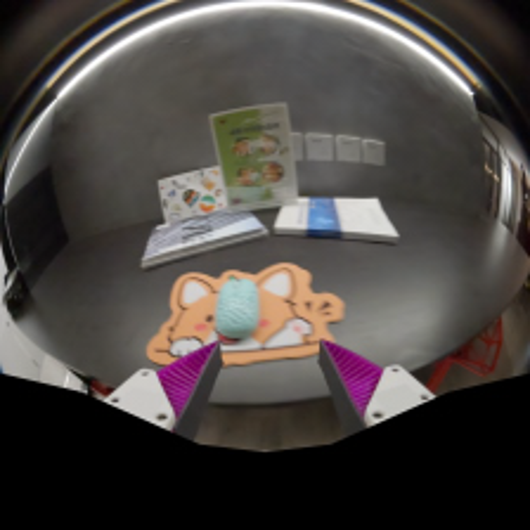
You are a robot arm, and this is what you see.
grip width for the small teal mouse (cm): 5.5
farthest of the book at (341, 218) and the small teal mouse: book
